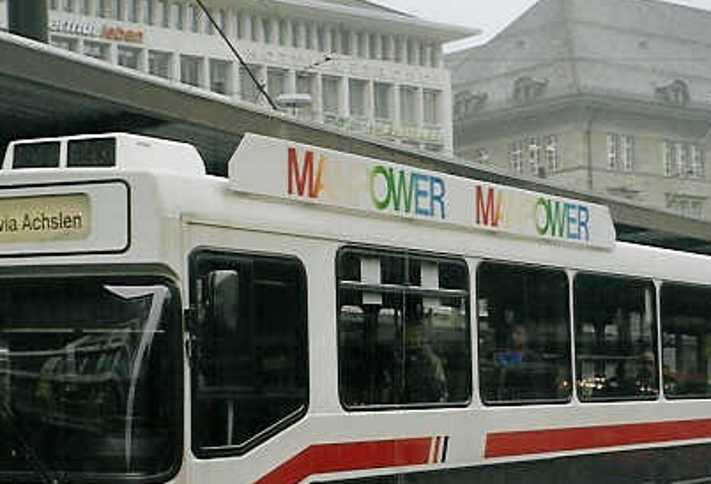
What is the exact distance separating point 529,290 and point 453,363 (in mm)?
1267

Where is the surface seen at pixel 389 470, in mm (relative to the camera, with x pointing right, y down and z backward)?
(212, 1408, -10580)

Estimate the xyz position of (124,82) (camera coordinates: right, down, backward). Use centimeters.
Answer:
(-168, -116, -1257)

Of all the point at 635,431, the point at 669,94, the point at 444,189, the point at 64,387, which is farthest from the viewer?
the point at 669,94

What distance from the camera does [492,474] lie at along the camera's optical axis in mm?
11748

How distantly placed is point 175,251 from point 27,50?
3128mm

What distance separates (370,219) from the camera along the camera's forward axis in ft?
35.1

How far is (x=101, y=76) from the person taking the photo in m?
12.3

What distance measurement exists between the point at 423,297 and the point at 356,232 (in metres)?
0.85

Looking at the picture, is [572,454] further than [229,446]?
Yes

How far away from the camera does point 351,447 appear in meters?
10.2

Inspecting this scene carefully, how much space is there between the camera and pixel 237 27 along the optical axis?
68.1 m

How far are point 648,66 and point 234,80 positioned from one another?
20.5 m

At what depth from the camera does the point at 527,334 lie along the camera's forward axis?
1239 cm

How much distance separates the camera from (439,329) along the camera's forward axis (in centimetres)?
1129

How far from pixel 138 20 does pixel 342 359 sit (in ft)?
192

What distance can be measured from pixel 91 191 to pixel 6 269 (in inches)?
24.4

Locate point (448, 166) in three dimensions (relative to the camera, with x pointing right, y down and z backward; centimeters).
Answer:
(93, -75, -1727)

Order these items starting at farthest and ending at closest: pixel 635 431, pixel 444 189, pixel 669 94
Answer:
1. pixel 669 94
2. pixel 635 431
3. pixel 444 189

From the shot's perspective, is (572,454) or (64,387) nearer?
(64,387)

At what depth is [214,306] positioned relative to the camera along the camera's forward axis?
9119 mm

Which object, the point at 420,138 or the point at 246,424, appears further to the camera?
the point at 420,138

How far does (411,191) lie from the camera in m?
11.2
